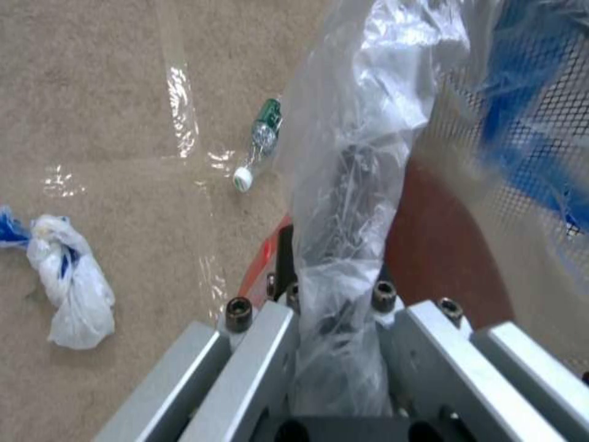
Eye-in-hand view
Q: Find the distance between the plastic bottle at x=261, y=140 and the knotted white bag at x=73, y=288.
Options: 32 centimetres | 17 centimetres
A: 32 centimetres
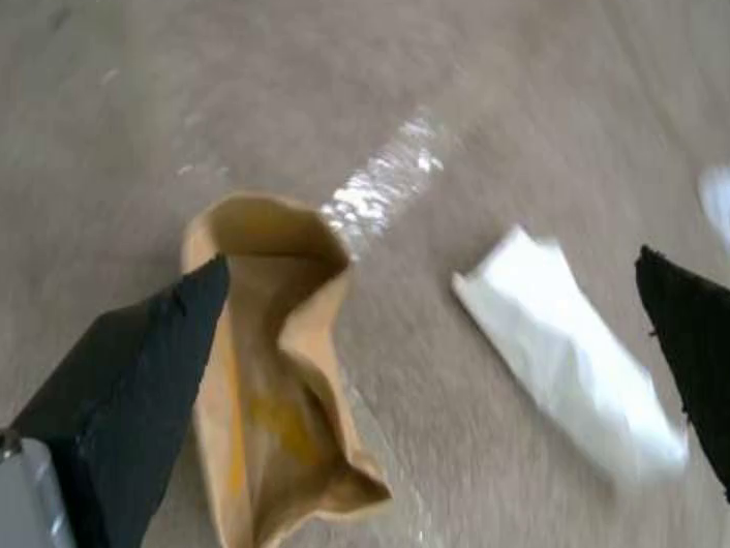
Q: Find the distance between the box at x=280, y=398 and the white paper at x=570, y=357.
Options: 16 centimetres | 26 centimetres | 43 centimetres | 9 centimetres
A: 26 centimetres
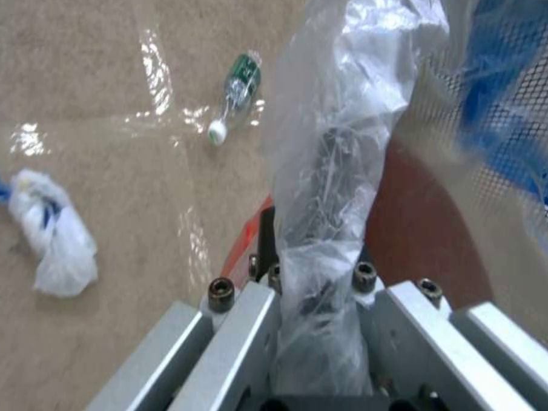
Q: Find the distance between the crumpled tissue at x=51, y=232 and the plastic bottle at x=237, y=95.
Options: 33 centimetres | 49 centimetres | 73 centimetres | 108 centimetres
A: 33 centimetres
